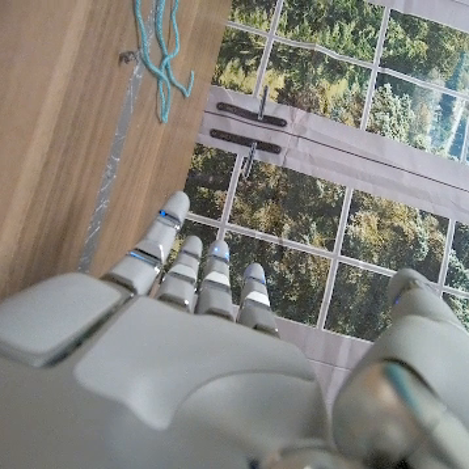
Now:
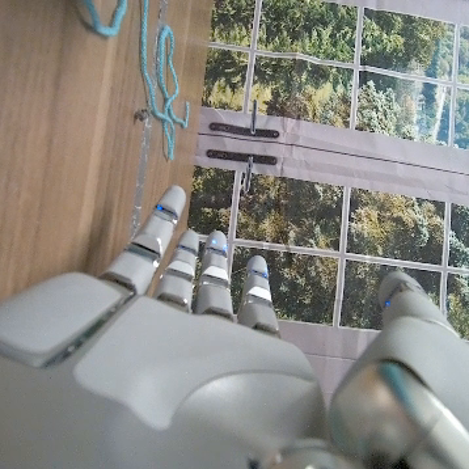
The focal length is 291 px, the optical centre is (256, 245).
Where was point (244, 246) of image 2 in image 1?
[236, 232]
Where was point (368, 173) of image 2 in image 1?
[373, 177]
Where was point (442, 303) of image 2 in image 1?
hidden
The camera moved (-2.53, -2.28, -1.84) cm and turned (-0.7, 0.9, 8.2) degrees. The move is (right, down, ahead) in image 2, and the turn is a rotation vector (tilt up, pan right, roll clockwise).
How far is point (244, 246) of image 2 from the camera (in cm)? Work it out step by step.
Match in image 1: (236, 232)
Lens distortion: small
With the camera's turn undone = (236, 232) rotated by (0.7, -0.9, -8.2) degrees = (229, 232)
Disparity in x = 229 − 244 = -15 px
Pixels from centre = 229 − 256 = -27 px
Depth = (focal length × move right − pixels from centre × move ahead) / disparity = (291 × (-2.53) − (-27) × (-1.84)) / (-15) = (-736.23 − 49.68) / (-15) = -785.91 / (-15) = 52.4 cm
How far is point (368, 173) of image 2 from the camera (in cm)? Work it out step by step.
Match in image 1: (373, 177)
Lens distortion: small, but non-square pixels can throw off triangulation
Depth ≈ 52.1 cm
